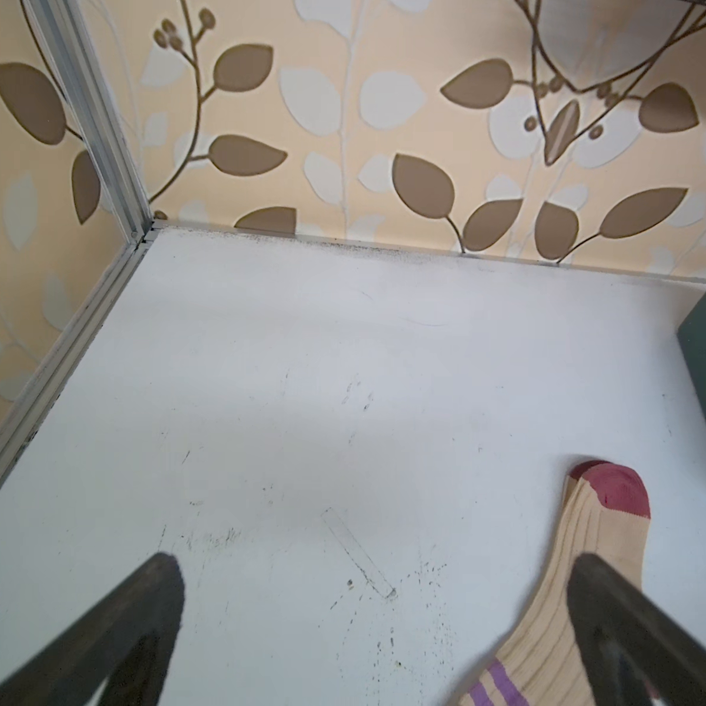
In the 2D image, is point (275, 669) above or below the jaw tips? below
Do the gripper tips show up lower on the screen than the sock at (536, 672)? no
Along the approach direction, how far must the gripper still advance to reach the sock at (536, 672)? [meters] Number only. 0.103
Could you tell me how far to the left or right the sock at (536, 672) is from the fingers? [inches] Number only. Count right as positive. +4.9
